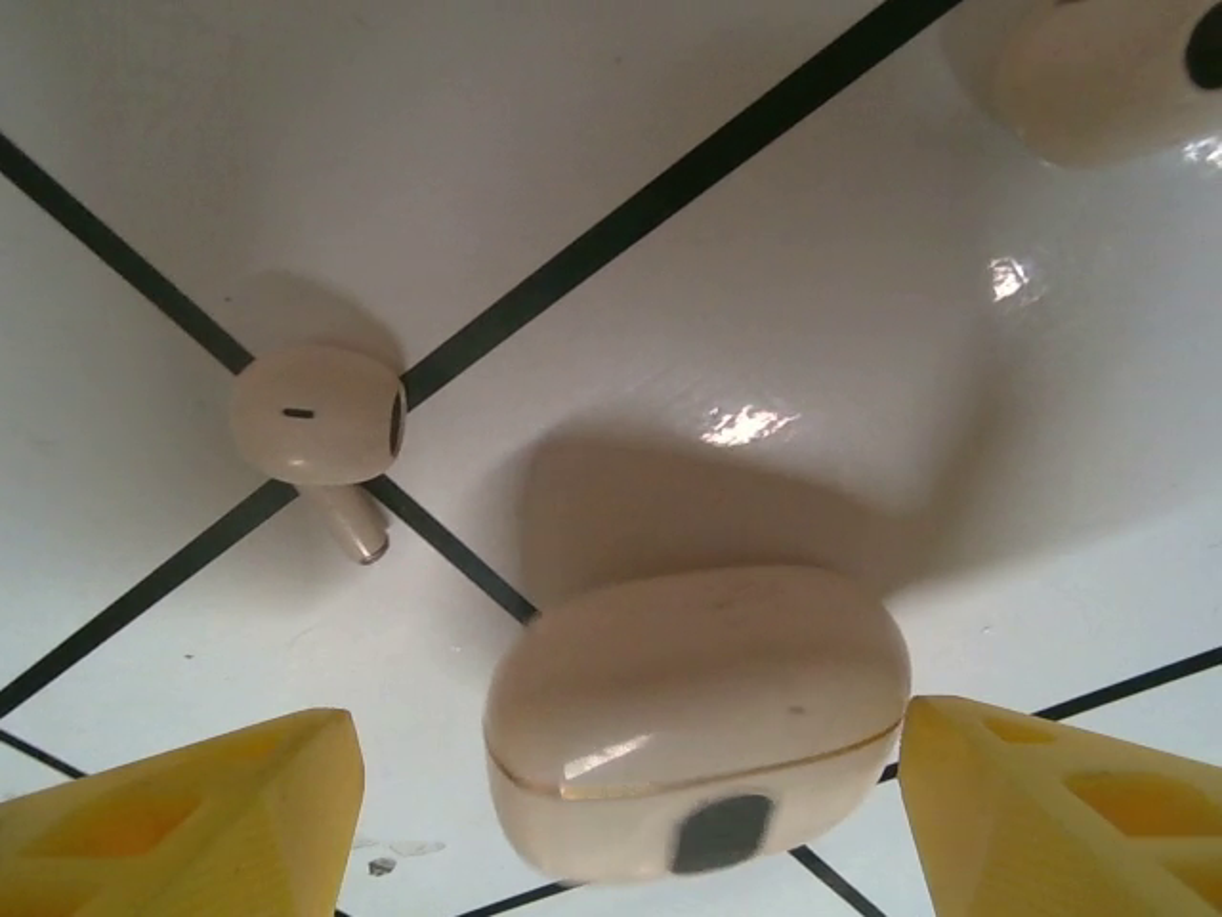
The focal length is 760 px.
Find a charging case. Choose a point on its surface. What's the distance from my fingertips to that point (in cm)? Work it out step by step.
Where the fingertips would meet: at (627, 744), depth: about 9.3 cm
Charging case: at (684, 725), depth: about 7.9 cm
Ahead = object depth - fingertip depth = 7.9 - 9.3 = -1.4 cm
Right of the fingertips: about 0.6 cm
Down from the fingertips: about -0.7 cm
Straight-line distance = sqrt(ahead^2 + right^2 + down^2) = sqrt((-1.4)^2 + 0.6^2 + (-0.7)^2) = 1.7 cm
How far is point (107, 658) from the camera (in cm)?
12.1
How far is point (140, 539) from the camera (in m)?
0.105
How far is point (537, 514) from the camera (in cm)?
9.9
